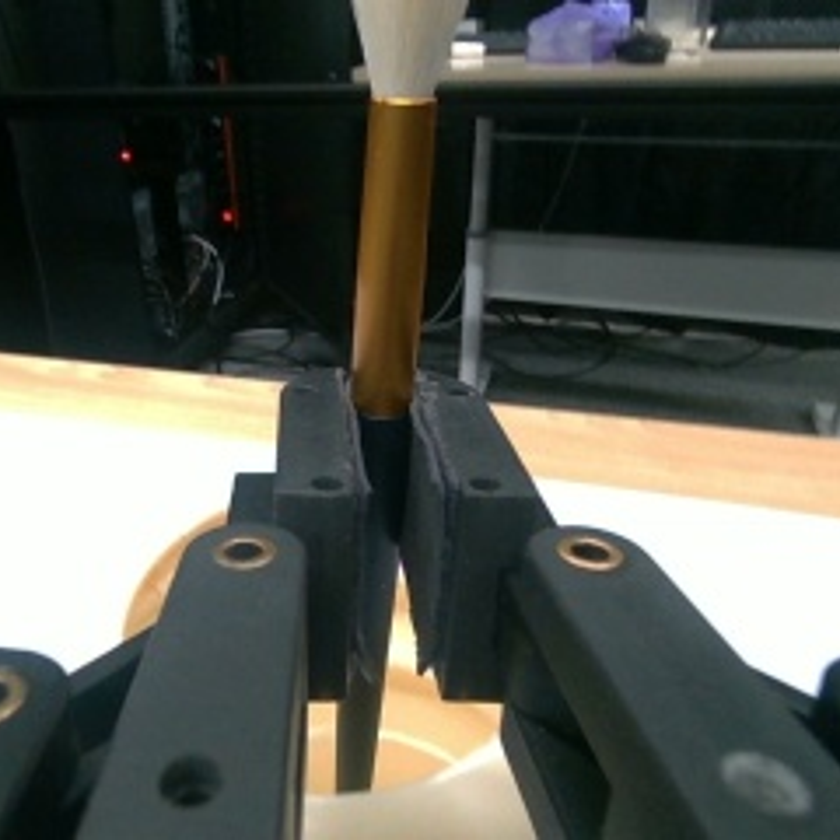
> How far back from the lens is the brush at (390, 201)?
about 92 mm
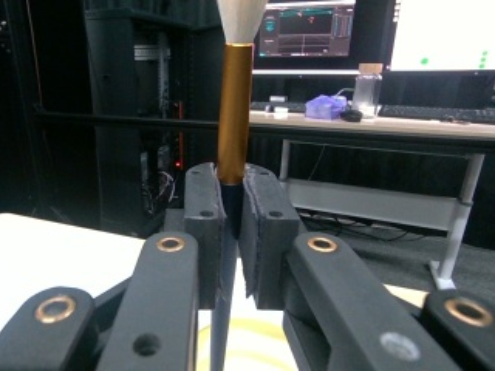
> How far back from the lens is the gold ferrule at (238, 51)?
about 89 mm
